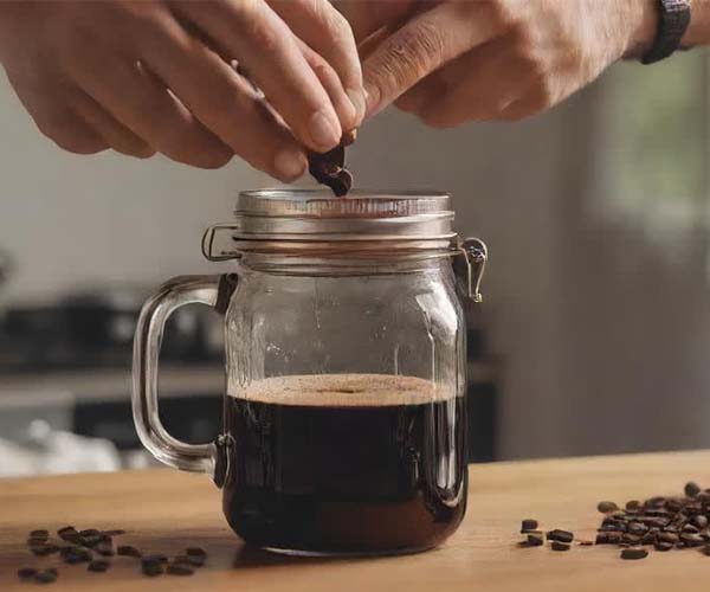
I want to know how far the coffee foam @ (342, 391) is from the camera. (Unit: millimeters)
Somewhere near 768 millimeters.
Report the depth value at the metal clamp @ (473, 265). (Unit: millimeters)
That's 834 millimeters.
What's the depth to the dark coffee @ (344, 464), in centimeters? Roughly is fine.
About 76 centimeters from the camera.
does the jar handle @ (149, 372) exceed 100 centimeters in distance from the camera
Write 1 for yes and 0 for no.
0
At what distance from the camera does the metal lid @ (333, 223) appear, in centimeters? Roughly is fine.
That's 77 centimeters.
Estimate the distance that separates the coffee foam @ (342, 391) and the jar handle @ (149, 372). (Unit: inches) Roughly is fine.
I'd say 3 inches.
